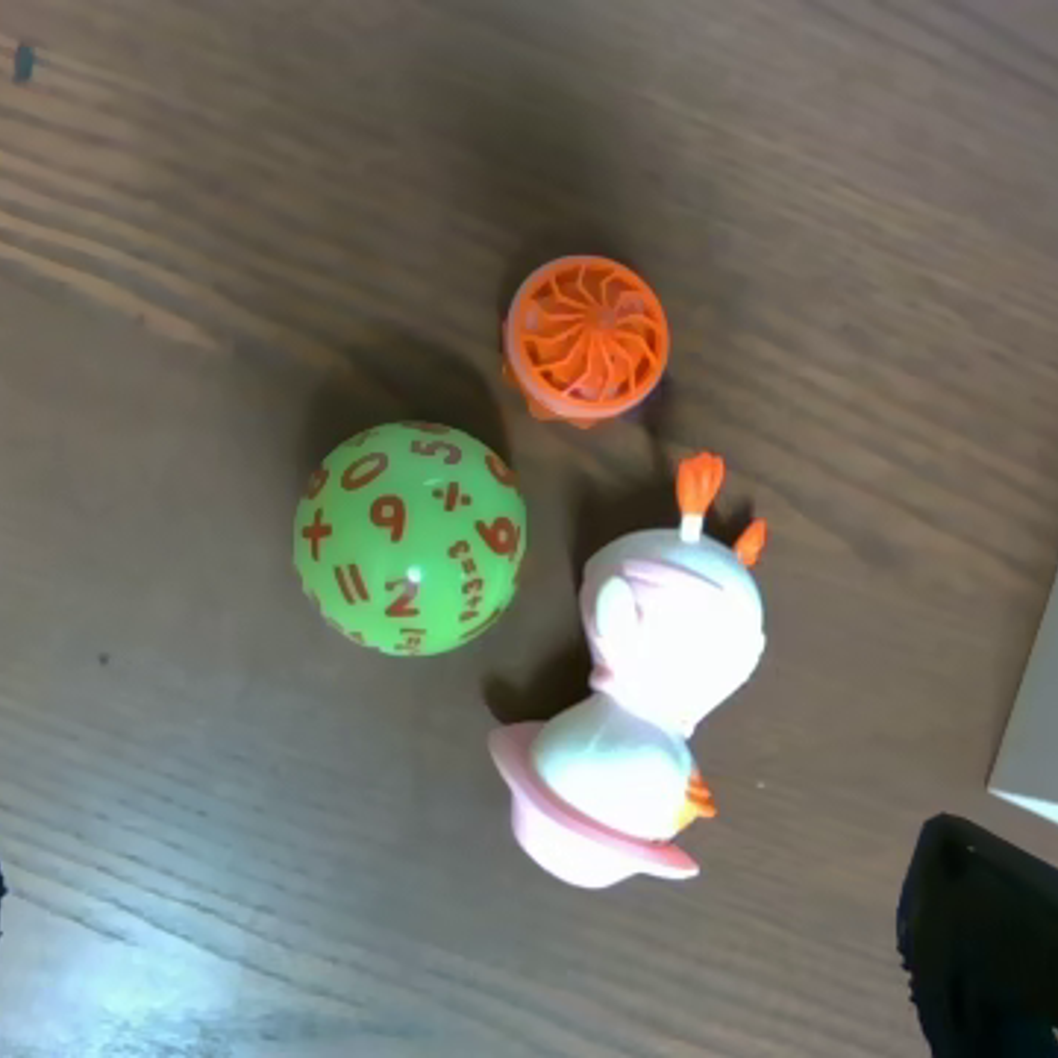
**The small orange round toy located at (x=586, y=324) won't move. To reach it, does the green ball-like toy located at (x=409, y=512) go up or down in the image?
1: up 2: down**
1

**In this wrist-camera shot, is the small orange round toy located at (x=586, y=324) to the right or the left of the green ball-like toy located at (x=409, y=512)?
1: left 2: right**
2

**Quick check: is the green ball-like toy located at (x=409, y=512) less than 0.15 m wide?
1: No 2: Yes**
2

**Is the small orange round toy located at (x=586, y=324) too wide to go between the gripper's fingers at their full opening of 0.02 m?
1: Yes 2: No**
1

